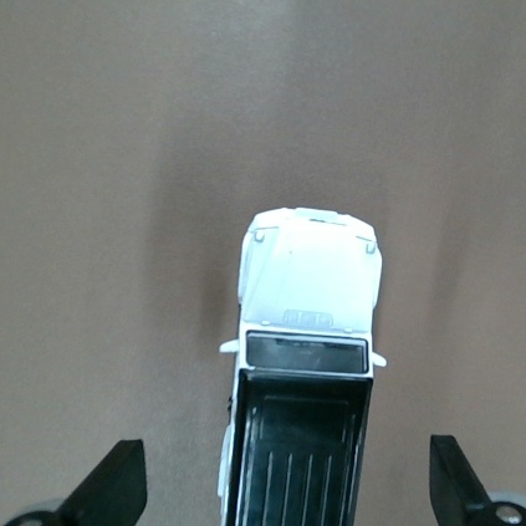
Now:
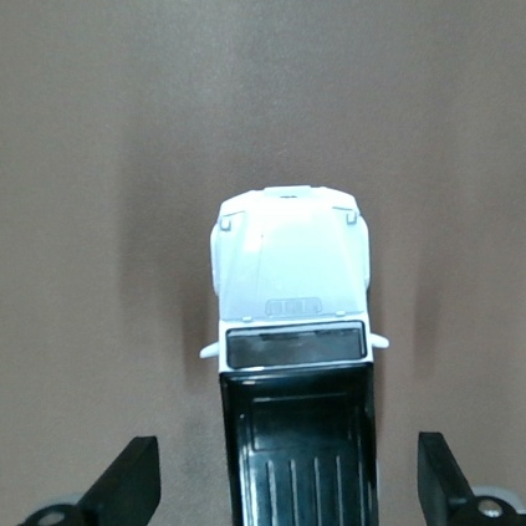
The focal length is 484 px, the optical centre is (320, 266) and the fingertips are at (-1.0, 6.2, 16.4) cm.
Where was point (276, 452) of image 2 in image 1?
[277, 444]
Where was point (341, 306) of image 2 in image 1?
[349, 324]
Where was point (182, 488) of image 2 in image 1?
[170, 463]
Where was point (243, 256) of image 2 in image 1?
[270, 267]
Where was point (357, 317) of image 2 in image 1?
[362, 336]
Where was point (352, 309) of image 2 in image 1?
[359, 328]
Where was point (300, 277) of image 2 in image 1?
[318, 292]
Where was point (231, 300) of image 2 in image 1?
[255, 304]
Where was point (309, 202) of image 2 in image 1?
[334, 228]
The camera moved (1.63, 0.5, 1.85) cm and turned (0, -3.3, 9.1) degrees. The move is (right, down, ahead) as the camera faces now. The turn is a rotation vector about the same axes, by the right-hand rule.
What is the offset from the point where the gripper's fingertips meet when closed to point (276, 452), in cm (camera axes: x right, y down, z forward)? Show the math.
In image 1: (277, 444)
Lens distortion: small
With the camera's turn undone = (277, 444) rotated by (0, 3.3, -9.1) degrees = (333, 446)
Parallax in x = 333 - 276 = 57 px
Pixels from centre = 333 - 320 = 13 px
Depth = (focal length * move right - pixels from centre * move ahead) / parallax = (484 * 1.63 - 13 * 1.85) / 57 = (788.92 - 24.05) / 57 = 764.87 / 57 = 13.4 cm
Right of the camera = (x - centre x) * depth / focal length = (276 - 320) * 13.4 / 484 = -1.2 cm
Down from the camera = (y - centre y) * depth / focal length = (452 - 266) * 13.4 / 484 = 5.1 cm
Offset = (right, down, depth) - fingertips = (-1.2, 5.1, 13.4) - (-1.0, 6.2, 16.4) = (-0.2, -1.1, -3.0) cm
Is that point where the fingertips would close? maybe
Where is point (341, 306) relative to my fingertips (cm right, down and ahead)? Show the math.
In image 1: (349, 324)
Lens distortion: small
With the camera's turn undone = (349, 324) rotated by (0, 3.3, -9.1) degrees = (386, 317)
Parallax in x = 386 - 341 = 45 px
Pixels from centre = 386 - 320 = 66 px
Depth = (focal length * move right - pixels from centre * move ahead) / parallax = (484 * 1.63 - 66 * 1.85) / 45 = (788.92 - 122.1) / 45 = 666.82 / 45 = 14.8 cm
Right of the camera = (x - centre x) * depth / focal length = (341 - 320) * 14.8 / 484 = 0.6 cm
Down from the camera = (y - centre y) * depth / focal length = (306 - 266) * 14.8 / 484 = 1.2 cm
Offset = (right, down, depth) - fingertips = (0.6, 1.2, 14.8) - (-1.0, 6.2, 16.4) = (1.6, -5.0, -1.6) cm
Is that point where the fingertips would close? no
